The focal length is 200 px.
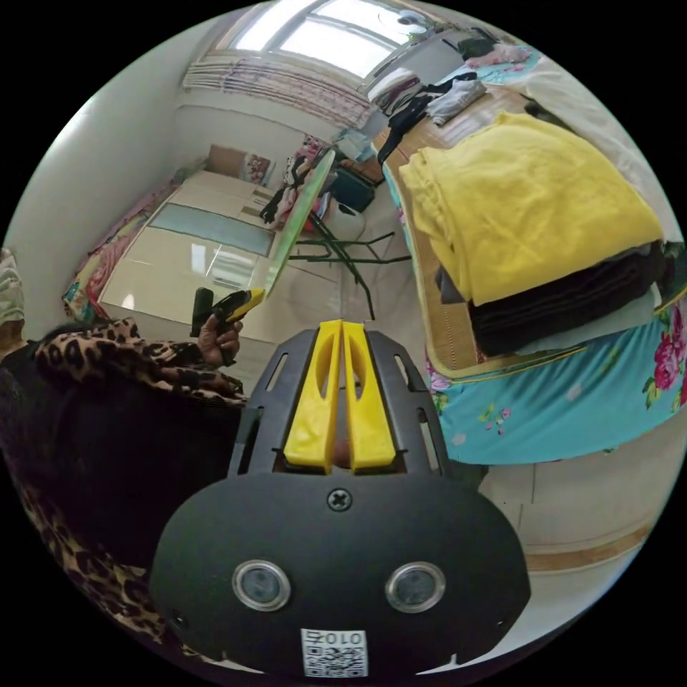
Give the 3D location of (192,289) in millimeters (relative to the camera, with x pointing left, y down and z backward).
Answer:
(1374, -551, -1473)

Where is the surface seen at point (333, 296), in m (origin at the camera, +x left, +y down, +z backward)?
(0.142, -0.620, -2.274)

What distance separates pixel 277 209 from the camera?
6.192ft

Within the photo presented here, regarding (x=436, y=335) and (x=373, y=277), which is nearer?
(x=436, y=335)

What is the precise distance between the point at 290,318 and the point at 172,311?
3.584ft

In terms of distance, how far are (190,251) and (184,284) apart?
0.40 m

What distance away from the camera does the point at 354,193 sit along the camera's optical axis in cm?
210.4

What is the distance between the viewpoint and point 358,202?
2.21 metres

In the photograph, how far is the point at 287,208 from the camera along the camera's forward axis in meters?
1.88

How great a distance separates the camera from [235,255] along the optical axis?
1.79 metres

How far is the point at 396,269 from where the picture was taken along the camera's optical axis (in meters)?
1.61

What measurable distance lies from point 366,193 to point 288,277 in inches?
58.19

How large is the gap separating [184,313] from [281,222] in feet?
4.85

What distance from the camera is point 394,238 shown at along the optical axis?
67.07 inches

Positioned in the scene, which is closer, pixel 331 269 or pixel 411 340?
pixel 411 340

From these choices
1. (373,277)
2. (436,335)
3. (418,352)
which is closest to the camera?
(436,335)

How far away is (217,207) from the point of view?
179.5 centimetres

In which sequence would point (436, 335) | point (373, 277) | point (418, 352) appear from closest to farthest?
point (436, 335) → point (418, 352) → point (373, 277)

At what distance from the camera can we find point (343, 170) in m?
1.91

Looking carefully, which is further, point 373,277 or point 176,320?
point 373,277

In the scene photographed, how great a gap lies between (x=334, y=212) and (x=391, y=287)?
1245mm

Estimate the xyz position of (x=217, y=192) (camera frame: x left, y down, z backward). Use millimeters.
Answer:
(1672, -2046, -1836)

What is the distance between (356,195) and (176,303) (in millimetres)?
2338
